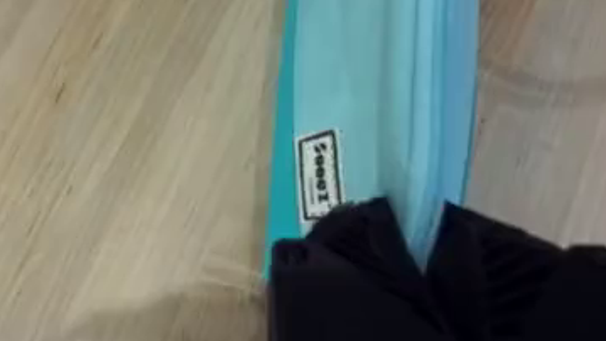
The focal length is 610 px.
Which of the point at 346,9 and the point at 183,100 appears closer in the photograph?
the point at 346,9

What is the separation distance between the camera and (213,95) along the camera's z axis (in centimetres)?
29.1

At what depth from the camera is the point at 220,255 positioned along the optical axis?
0.883 ft

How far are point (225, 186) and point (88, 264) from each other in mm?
70

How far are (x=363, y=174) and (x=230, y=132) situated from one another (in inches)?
4.12

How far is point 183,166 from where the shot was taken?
281mm

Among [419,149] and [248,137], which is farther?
[248,137]

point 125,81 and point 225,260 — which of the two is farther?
point 125,81

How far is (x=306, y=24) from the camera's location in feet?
0.73

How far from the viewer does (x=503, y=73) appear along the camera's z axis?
298 mm

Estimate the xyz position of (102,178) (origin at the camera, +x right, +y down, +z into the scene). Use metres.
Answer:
(-0.093, 0.004, 0.278)

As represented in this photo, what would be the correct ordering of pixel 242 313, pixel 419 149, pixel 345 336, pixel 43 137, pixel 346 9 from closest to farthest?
pixel 345 336 → pixel 419 149 → pixel 346 9 → pixel 242 313 → pixel 43 137

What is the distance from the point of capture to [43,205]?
0.27 m

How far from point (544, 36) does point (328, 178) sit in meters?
0.15

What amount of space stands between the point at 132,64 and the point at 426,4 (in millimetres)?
157

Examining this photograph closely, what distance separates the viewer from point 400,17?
0.647ft

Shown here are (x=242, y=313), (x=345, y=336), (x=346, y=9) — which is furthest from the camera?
(x=242, y=313)

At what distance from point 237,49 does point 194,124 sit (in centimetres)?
4.3

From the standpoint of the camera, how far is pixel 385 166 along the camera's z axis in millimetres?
192

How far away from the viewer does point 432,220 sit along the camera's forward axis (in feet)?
0.60

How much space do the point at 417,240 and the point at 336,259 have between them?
0.03 meters

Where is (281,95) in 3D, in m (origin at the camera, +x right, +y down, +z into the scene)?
(-0.008, -0.028, 0.229)

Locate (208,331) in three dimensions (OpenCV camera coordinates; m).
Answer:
(-0.040, 0.069, 0.260)
